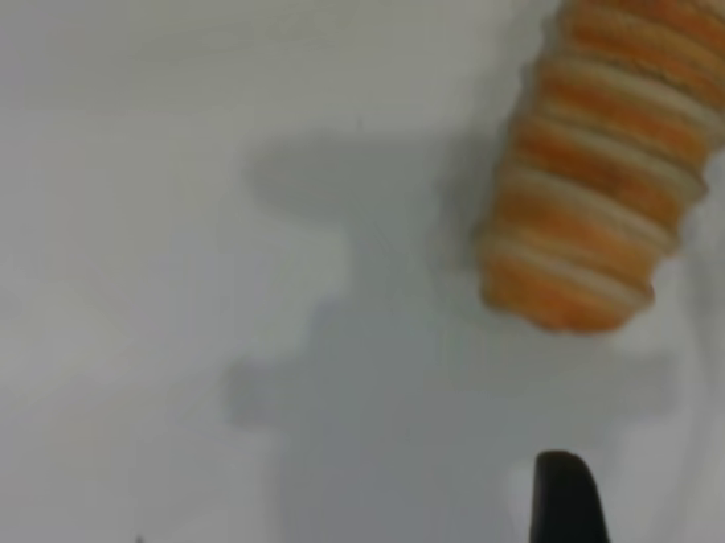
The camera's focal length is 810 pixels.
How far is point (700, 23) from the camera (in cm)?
24.4
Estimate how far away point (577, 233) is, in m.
0.248
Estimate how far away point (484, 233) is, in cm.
26.0
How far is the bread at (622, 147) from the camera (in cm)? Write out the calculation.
Physical size ≈ 6.4 cm
Edges: (516, 104), (704, 181)
Apparent size = √((704 - 516)² + (181 - 104)²) = 203 px
Distance = focal length × physical size / apparent size = 810 × 6.4 / 203 = 25.5 cm
